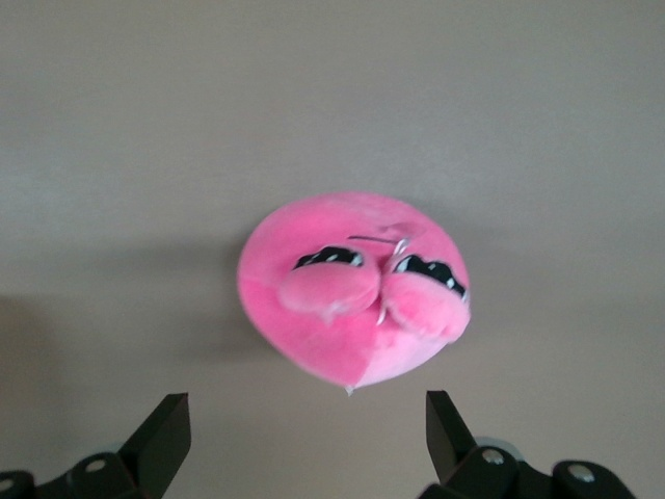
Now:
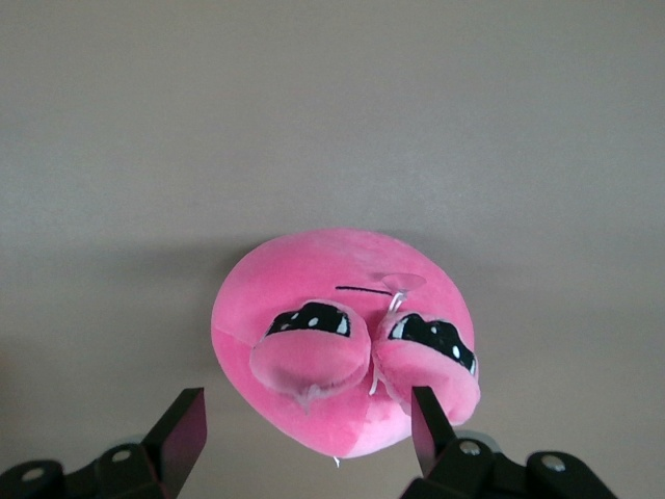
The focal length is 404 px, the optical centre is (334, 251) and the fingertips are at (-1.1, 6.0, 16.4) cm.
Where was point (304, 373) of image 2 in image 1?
[326, 293]
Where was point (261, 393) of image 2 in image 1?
[286, 326]
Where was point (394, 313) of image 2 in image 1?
[398, 255]
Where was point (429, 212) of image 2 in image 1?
[430, 180]
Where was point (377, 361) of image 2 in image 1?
[384, 290]
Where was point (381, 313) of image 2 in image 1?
[387, 256]
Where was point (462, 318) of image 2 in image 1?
[458, 264]
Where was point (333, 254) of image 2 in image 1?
[345, 210]
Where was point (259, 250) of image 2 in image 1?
[279, 210]
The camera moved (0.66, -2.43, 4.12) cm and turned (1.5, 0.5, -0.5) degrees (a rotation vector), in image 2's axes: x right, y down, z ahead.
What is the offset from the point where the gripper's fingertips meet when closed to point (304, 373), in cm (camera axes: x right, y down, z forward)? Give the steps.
In image 1: (326, 293)
Lens distortion: small
Corrected for the turn = (326, 293) rotated by (-1.5, -0.5, 0.5) degrees = (322, 304)
Shift in y = 304 - 373 = -69 px
Pixels from centre = 304 - 251 = 53 px
Depth = (focal length * move down - pixels from centre * move ahead) / shift = (404 * (-2.43) - 53 * 4.12) / (-69) = (-981.72 - 218.36) / (-69) = -1200.08 / (-69) = 17.4 cm
Right of the camera = (x - centre x) * depth / focal length = (304 - 334) * 17.4 / 404 = -1.3 cm
Down from the camera = (y - centre y) * depth / focal length = (373 - 251) * 17.4 / 404 = 5.3 cm
Offset = (right, down, depth) - fingertips = (-1.3, 5.3, 17.4) - (-1.1, 6.0, 16.4) = (-0.2, -0.7, 1.0) cm
Is that point where the fingertips would close? maybe
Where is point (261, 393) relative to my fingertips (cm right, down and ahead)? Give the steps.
In image 1: (286, 326)
Lens distortion: small
Corrected for the turn = (286, 326) rotated by (-1.5, -0.5, 0.5) degrees = (281, 337)
Shift in y = 337 - 393 = -56 px
Pixels from centre = 337 - 251 = 86 px
Depth = (focal length * move down - pixels from centre * move ahead) / shift = (404 * (-2.43) - 86 * 4.12) / (-56) = (-981.72 - 354.32) / (-56) = -1336.04 / (-56) = 23.9 cm
Right of the camera = (x - centre x) * depth / focal length = (261 - 334) * 23.9 / 404 = -4.3 cm
Down from the camera = (y - centre y) * depth / focal length = (393 - 251) * 23.9 / 404 = 8.4 cm
Offset = (right, down, depth) - fingertips = (-4.3, 8.4, 23.9) - (-1.1, 6.0, 16.4) = (-3.2, 2.4, 7.5) cm
Is that point where the fingertips would close? no
